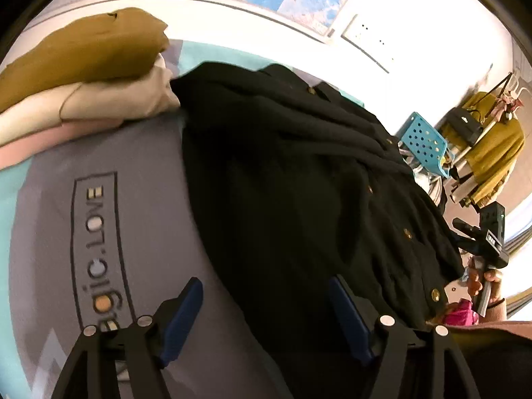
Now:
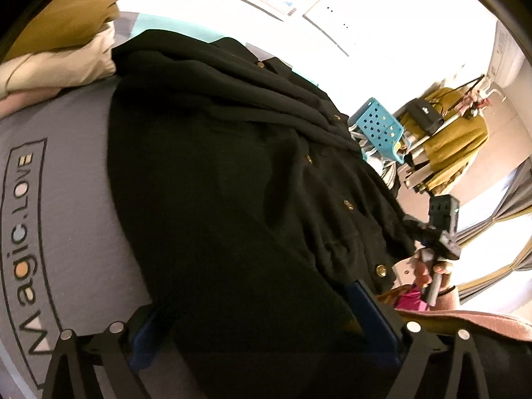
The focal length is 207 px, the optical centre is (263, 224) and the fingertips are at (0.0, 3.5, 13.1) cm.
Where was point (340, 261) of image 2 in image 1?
[403, 290]
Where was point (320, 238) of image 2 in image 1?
[386, 270]
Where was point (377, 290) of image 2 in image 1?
[431, 313]
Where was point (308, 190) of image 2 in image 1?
[374, 223]
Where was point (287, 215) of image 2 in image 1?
[356, 250]
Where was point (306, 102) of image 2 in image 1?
[362, 130]
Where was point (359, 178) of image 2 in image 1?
[415, 204]
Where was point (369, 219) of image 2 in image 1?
[425, 245]
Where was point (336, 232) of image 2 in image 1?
[399, 262]
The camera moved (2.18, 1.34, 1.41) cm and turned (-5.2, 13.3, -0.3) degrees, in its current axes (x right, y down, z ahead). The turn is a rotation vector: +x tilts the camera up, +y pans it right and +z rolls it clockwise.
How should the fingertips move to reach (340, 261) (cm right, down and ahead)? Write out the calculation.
Match in image 1: (403, 290)
Lens distortion: too large to triangulate
Depth ~ 16.4 cm
Right of the camera ~ 6.6 cm
Down from the camera ~ 3.2 cm
Offset = (right, down, depth) - fingertips = (6.6, 3.2, 16.4) - (0.0, 3.5, 13.1) = (6.6, -0.3, 3.3) cm
If I closed now, would that point be between the fingertips? no
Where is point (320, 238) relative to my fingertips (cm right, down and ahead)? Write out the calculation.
Match in image 1: (386, 270)
Lens distortion: too large to triangulate
Depth ~ 16.3 cm
Right of the camera = (x - centre x) * depth / focal length = (320 - 263) * 16.3 / 207 = 4.5 cm
Down from the camera = (y - centre y) * depth / focal length = (238 - 224) * 16.3 / 207 = 1.1 cm
Offset = (right, down, depth) - fingertips = (4.5, 1.1, 16.3) - (0.0, 3.5, 13.1) = (4.5, -2.4, 3.2) cm
If I closed now, would that point be between the fingertips? no
